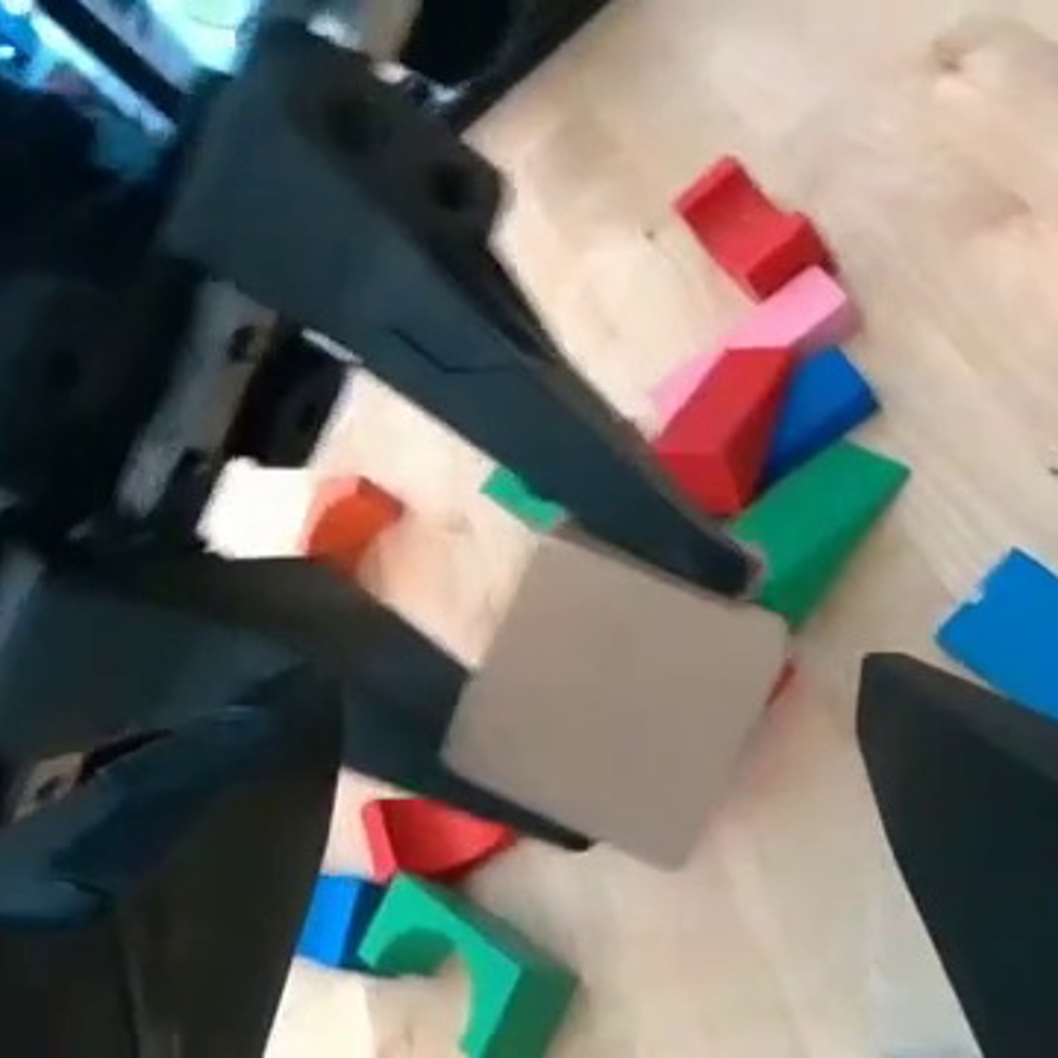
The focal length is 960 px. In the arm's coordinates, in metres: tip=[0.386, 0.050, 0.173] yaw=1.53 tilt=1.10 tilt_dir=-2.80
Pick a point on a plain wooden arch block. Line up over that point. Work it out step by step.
Plain wooden arch block: at (612, 706)
Going straight down, the gripper lands at: (612, 704)
Gap right in the image: about 0.003 m
Gap up in the image: about -0.004 m
Image right, in the arm's axes = (cos(yaw), sin(yaw)) = (cos(1.53), sin(1.53)) = (0.041, 0.999)
Image up, in the arm's axes = (-sin(yaw), cos(yaw)) = (-0.999, 0.041)
Move = gap right * image right + gap up * image up = 0.003 * (0.041, 0.999) + (-0.004) * (-0.999, 0.041) = (0.004, 0.003) m
Target = tip + move = (0.386, 0.050) + (0.004, 0.003) = (0.390, 0.053) m
Length of the move = sqrt(0.004^2 + 0.003^2) = 0.005 m
Lined up to begin with (within 0.02 m)? 0.005 < 0.02, so yes
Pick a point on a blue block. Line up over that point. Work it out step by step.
Blue block: at (1056, 656)
Going straight down, the gripper lands at: (612, 704)
Gap right in the image: about 0.033 m
Gap up in the image: about 0.064 m
Image right, in the arm's axes = (cos(yaw), sin(yaw)) = (cos(1.53), sin(1.53)) = (0.041, 0.999)
Image up, in the arm's axes = (-sin(yaw), cos(yaw)) = (-0.999, 0.041)
Move = gap right * image right + gap up * image up = 0.033 * (0.041, 0.999) + 0.064 * (-0.999, 0.041) = (-0.063, 0.036) m
Target = tip + move = (0.386, 0.050) + (-0.063, 0.036) = (0.323, 0.086) m
Length of the move = sqrt((-0.063)^2 + 0.036^2) = 0.073 m
Lined up to begin with (within 0.02 m)? 0.073 >= 0.02, so no
